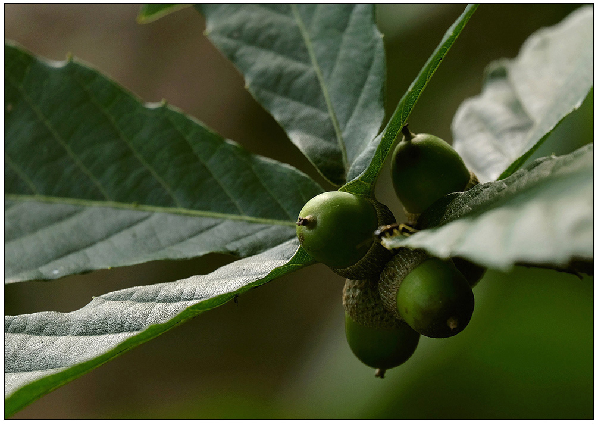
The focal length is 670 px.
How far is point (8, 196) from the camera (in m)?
0.174
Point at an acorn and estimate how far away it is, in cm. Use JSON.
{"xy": [344, 232], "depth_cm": 12.4}
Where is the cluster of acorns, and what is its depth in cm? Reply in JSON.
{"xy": [400, 273], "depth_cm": 12.7}
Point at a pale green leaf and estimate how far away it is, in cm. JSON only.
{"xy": [121, 323], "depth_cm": 13.3}
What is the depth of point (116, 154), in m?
0.175
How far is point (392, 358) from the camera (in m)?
0.148
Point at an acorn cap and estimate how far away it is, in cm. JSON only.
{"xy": [373, 251], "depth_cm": 13.1}
